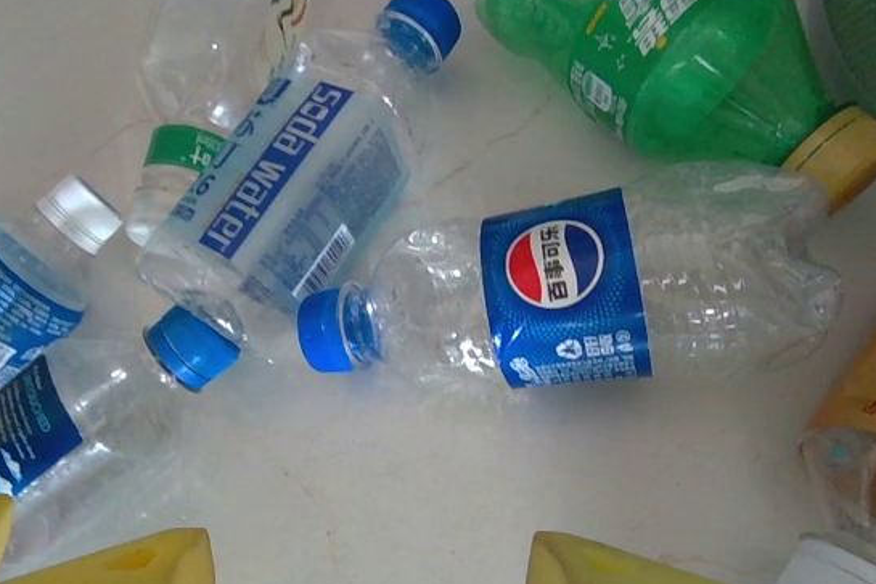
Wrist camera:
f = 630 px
Question: Suppose the frame were flipped horizontally; would the green bottle at (677, 47) then be leftward of the white cap at (73, 206)?
Answer: yes

Question: Someone named the side of the white cap at (73, 206) that the blue-labelled bottle at (270, 224) is on and got it right. Which side did they name, right or left?
Answer: right

Question: Sweeping your eyes across the image from right to left, which do you reach first, the green bottle at (677, 47) or the blue-labelled bottle at (270, 224)?
Answer: the green bottle

